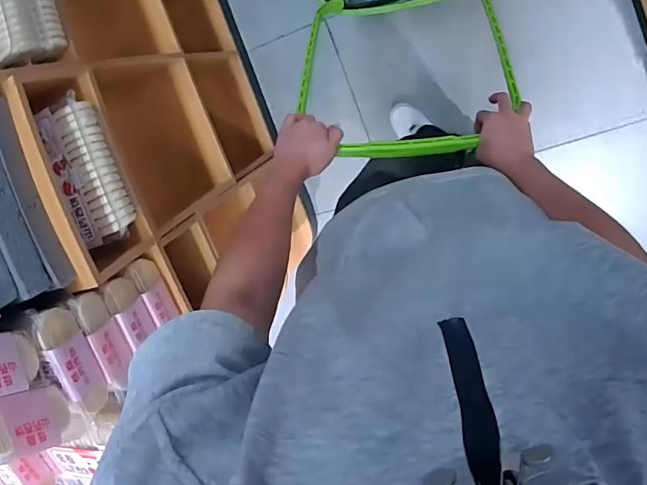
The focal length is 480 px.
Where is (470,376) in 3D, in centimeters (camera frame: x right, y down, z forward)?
(8.3, 7.6, 25.2)

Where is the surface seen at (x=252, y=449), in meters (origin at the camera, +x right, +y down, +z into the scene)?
(-0.035, 0.107, 0.227)

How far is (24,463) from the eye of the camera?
0.682 m

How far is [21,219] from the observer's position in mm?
577

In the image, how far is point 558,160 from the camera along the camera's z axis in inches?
47.83

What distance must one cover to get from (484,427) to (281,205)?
0.397m

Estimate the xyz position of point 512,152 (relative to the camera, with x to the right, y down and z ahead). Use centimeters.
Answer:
(24.7, -11.3, 57.9)

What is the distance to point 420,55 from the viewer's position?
131.8cm

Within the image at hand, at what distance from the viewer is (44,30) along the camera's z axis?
24.11 inches

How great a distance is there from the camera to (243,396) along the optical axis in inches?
11.10

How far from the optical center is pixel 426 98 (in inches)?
53.08

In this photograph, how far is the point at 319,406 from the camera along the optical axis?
25.8cm

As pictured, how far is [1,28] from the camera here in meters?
0.543
